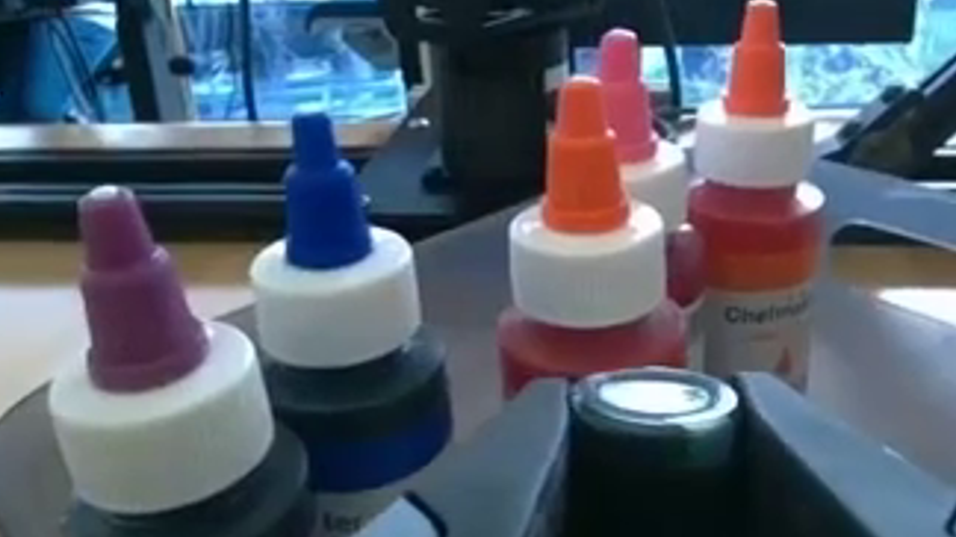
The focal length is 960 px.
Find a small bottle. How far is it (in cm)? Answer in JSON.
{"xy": [193, 511], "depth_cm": 13.0}
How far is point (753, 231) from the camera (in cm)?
20.9
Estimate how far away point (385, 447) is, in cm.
14.7
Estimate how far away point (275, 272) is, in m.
0.152
